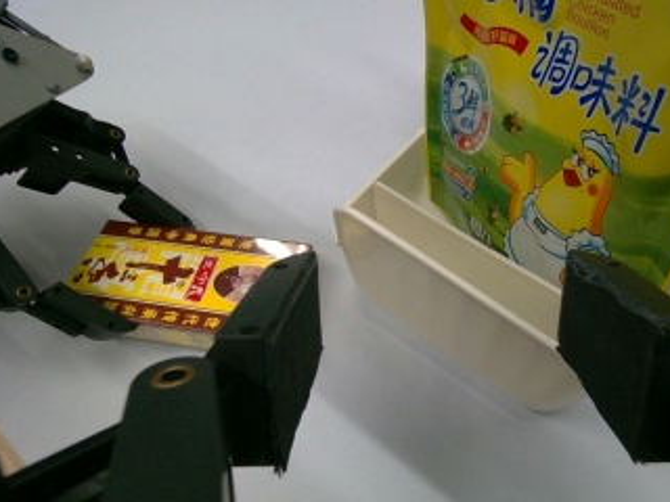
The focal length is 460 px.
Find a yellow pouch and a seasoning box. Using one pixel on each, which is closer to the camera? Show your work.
Yellow pouch: at (587, 116), depth ≈ 14.8 cm
Seasoning box: at (183, 275), depth ≈ 23.5 cm
Comparison: 14.8 < 23.5
Closer: yellow pouch
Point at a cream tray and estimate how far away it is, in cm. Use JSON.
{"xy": [451, 314], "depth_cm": 17.9}
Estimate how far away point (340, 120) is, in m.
0.334
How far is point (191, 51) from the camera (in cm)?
38.0
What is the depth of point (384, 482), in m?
0.203
